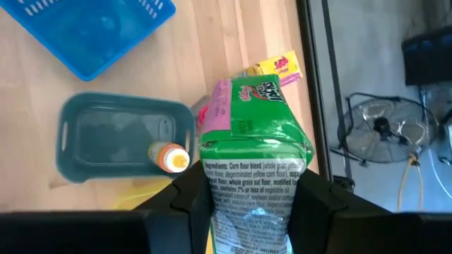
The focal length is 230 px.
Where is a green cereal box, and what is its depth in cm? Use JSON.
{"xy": [254, 134], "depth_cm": 8.2}
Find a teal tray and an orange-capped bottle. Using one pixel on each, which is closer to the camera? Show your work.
Teal tray: at (106, 134), depth ~ 31.5 cm
Orange-capped bottle: at (168, 156), depth ~ 26.0 cm
Depths: 26.0 < 31.5
Closer to the camera: orange-capped bottle
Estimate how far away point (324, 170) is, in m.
0.505
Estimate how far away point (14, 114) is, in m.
0.272
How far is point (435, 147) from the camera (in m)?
2.595
